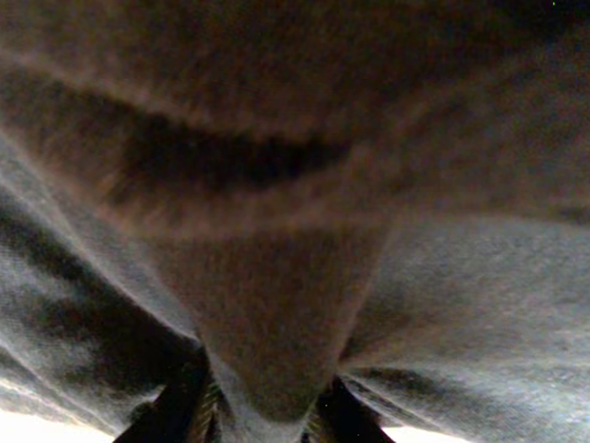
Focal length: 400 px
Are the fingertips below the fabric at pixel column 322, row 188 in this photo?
Yes.
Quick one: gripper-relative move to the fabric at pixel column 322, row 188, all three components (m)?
Right 0.011 m, up 0.049 m, back 0.012 m.
